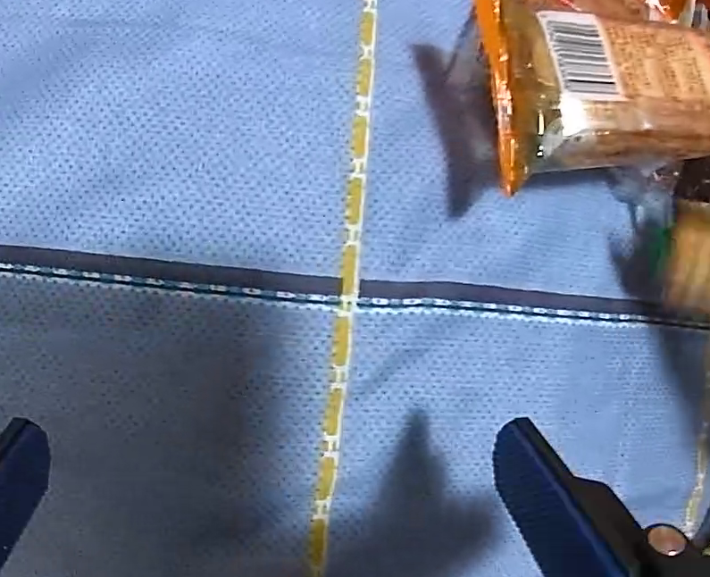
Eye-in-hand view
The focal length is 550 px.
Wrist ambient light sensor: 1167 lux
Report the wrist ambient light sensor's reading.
1167 lux
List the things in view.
In view are a blue patterned cloth, a clear and orange food packet with a barcode, other partly visible packaged items at the right, and two dark gripper jaws.
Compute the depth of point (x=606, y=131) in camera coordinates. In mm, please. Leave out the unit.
136
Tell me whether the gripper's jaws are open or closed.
The gripper's jaws are open, with a wide gap between them.
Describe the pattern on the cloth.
The cloth is blue with tiny dots, crossed by a yellow and white dashed stripe and a dark stripe with white edging.
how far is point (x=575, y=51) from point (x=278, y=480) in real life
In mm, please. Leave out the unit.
144
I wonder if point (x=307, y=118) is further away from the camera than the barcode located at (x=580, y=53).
yes
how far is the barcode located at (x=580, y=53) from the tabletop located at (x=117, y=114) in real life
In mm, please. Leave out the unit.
134
